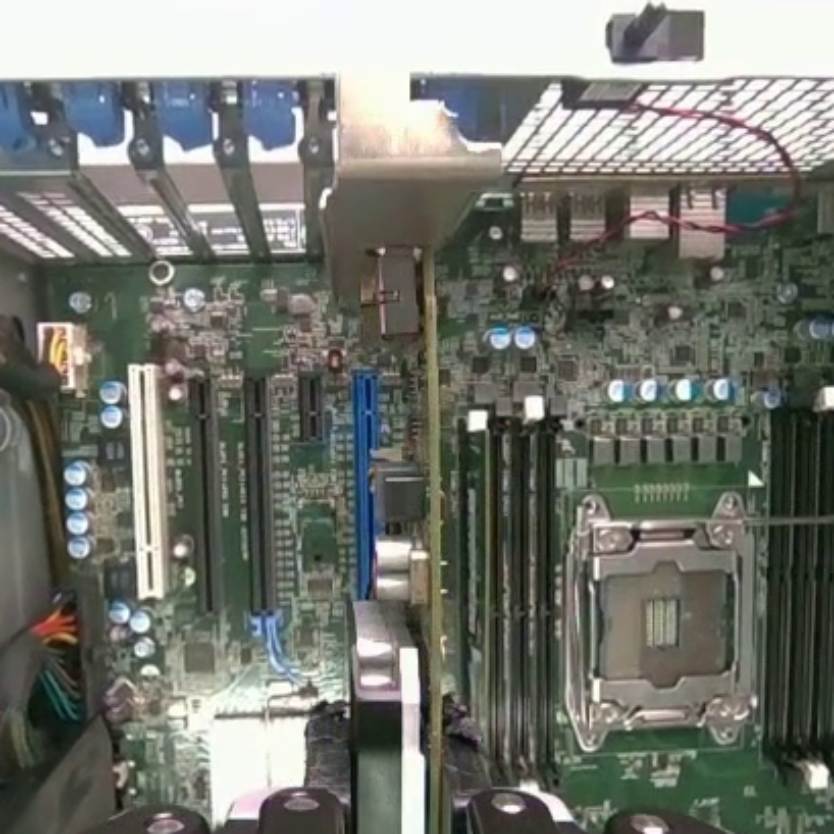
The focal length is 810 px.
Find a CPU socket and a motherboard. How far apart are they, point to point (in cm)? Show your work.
CPU socket: pixel (659, 588), depth ≈ 31.6 cm
Motherboard: pixel (659, 408), depth ≈ 31.1 cm
Offset in the image plane ≈ 7.0 cm
Depth offset = 31.6 - 31.1 = 0.5 cm
Distance = √(offset in the image plane² + depth offset²) = √(7.0² + 0.5²) = 7.0 cm
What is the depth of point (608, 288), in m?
0.297
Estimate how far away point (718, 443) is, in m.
0.310
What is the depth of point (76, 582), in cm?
29.7
